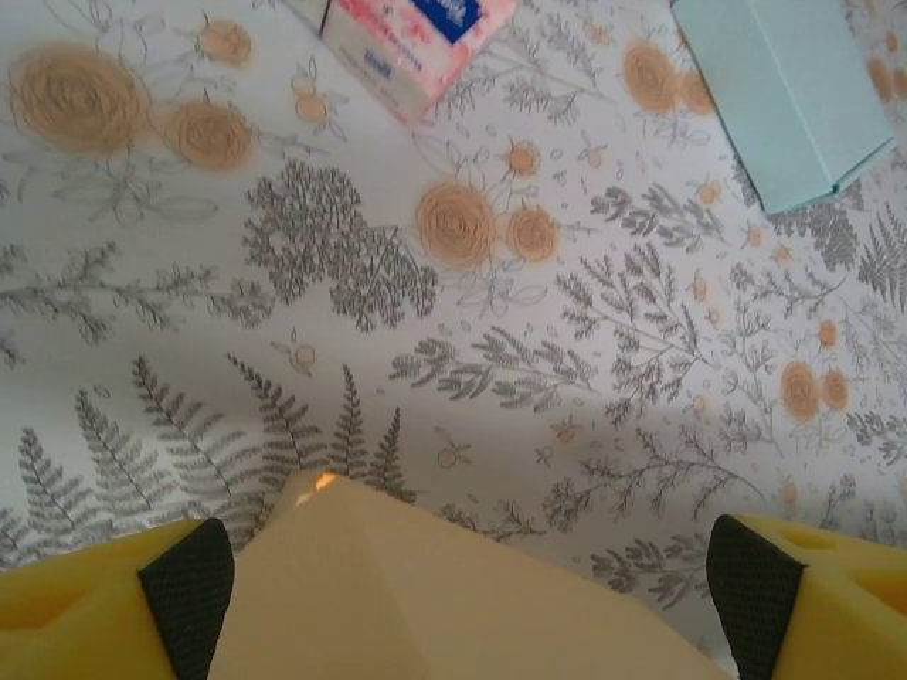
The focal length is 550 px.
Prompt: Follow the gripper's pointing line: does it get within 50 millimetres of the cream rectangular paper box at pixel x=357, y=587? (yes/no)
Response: no

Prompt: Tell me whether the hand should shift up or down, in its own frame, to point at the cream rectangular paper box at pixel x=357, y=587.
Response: down

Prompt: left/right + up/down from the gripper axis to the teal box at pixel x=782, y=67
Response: 187 millimetres to the right, 76 millimetres up

